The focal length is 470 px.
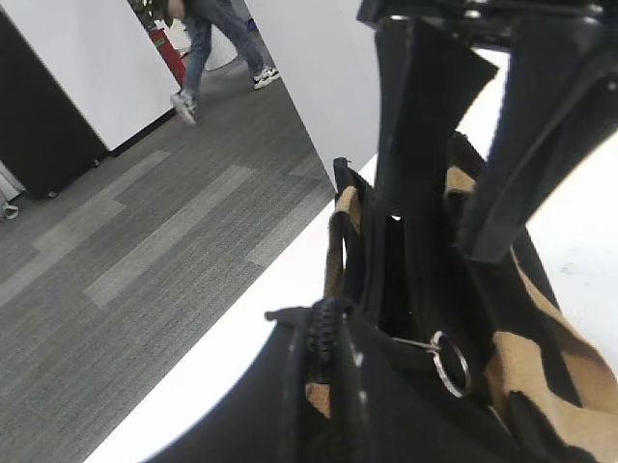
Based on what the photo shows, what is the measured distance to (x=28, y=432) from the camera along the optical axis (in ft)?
4.86

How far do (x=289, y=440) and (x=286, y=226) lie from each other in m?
1.70

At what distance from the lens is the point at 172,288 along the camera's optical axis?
69.24 inches

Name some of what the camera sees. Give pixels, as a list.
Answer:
- bag (406, 387)

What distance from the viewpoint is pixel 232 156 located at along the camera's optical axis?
242.9cm

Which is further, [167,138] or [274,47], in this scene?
[167,138]

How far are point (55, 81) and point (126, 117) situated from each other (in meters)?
0.48

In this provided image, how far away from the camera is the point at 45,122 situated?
3.08 m

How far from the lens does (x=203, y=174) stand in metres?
2.42

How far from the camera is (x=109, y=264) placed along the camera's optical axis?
2.11 m

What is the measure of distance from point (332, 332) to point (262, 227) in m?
1.73

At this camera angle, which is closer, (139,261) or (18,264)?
(139,261)

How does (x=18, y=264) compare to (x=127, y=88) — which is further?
(x=127, y=88)

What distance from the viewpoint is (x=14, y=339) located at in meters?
1.96

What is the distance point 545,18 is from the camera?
4.34 inches

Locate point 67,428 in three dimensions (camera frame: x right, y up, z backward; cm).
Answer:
(-72.9, -63.0, -142.6)

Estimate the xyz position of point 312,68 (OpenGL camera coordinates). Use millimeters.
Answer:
(2, 382, -1211)

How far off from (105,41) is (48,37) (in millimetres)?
336
